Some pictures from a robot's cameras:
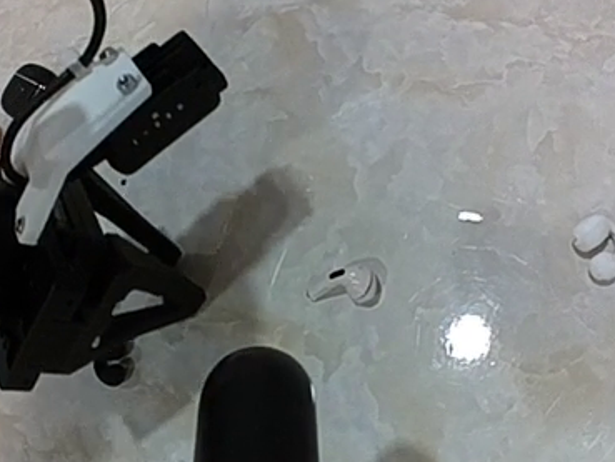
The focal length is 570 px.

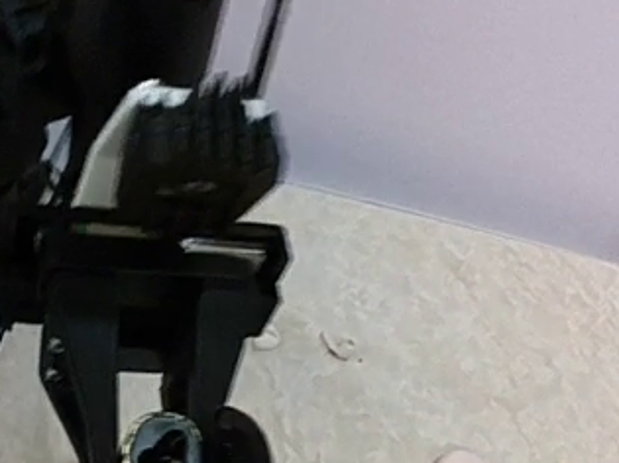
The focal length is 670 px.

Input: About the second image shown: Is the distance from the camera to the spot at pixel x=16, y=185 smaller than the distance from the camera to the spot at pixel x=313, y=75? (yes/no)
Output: yes
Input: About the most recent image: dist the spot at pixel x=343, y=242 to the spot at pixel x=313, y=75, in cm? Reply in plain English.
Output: Estimated: 17.3 centimeters.
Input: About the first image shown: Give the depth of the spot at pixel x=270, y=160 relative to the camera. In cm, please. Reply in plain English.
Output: I'd say 29.9 centimeters.
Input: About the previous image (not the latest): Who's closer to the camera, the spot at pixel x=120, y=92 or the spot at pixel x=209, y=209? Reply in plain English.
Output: The spot at pixel x=120, y=92 is closer.
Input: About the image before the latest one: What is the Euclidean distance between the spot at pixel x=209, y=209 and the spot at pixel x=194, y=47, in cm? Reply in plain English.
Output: It comes to 12.5 centimeters.
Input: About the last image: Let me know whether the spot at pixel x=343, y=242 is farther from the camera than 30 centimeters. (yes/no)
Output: yes
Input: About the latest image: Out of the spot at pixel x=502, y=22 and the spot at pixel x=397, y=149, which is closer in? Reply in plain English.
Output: Closer: the spot at pixel x=502, y=22
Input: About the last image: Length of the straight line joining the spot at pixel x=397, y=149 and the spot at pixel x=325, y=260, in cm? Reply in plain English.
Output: Looks like 17.4 centimeters.
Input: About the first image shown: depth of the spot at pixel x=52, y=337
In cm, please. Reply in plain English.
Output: That's 18.8 centimeters.
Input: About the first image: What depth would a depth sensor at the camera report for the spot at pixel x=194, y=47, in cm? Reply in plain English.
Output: It's roughly 19.0 centimeters from the lens.
